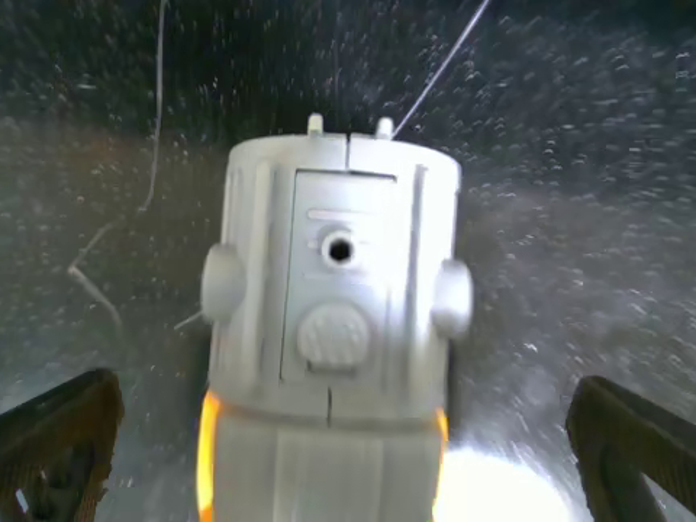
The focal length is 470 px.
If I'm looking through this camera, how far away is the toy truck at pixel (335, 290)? 2.8 inches.
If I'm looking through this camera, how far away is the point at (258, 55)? 5.9 inches.
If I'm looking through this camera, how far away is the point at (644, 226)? 6.1 inches.
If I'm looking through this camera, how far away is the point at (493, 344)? 5.8 inches.
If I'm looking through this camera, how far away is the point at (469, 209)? 5.9 inches.
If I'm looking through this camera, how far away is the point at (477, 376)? 5.8 inches.
